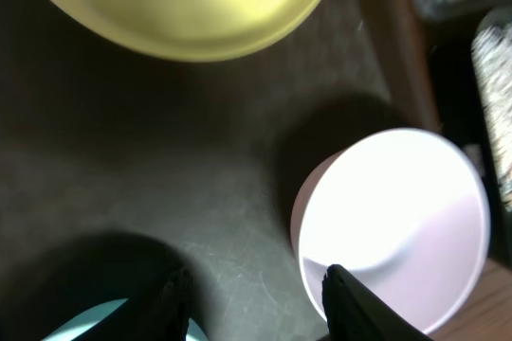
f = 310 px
> Estimate depth: the yellow plate seen at (180, 29). (Unit: m) A rough figure will do.
about 0.18 m
> What is the forward (approach-axis) distance from the jaw tips to the bowl seen at (391, 214)? (Unit: m) A rough figure will do.
about 0.11 m
> Is the gripper more to the left than the yellow plate seen at (180, 29) is? (yes/no)
no
> From the jaws, how far left or right is the bowl seen at (391, 214)? (Unit: m) A rough figure will do.
right by 0.09 m
